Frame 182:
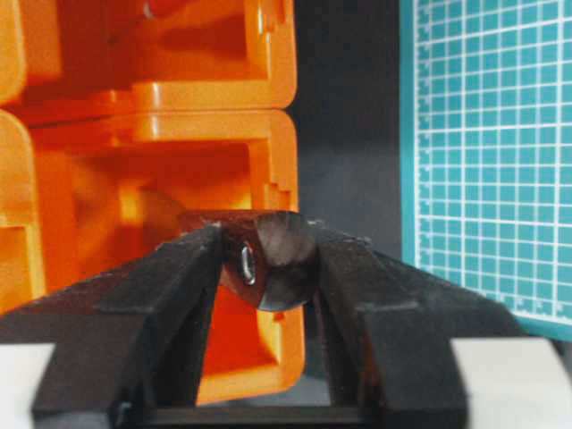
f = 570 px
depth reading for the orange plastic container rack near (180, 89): 19.9 centimeters
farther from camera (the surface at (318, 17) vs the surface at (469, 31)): The surface at (318, 17)
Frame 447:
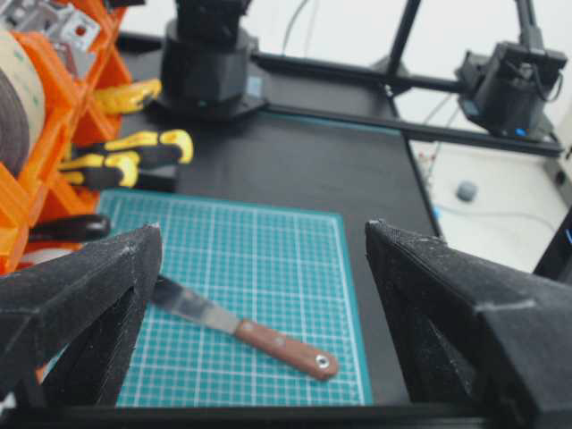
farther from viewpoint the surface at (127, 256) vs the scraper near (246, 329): The scraper near (246, 329)
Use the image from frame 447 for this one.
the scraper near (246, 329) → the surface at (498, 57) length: 80.0 centimeters
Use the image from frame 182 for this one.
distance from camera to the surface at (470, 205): 32.6 centimeters
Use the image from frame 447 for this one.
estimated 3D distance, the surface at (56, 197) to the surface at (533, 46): 94.2 centimeters
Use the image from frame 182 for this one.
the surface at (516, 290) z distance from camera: 31.2 centimeters
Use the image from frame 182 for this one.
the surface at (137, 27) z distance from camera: 31.5 centimeters
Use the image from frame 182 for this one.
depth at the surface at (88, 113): 21.9 centimeters
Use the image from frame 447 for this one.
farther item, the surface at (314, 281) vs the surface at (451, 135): The surface at (451, 135)
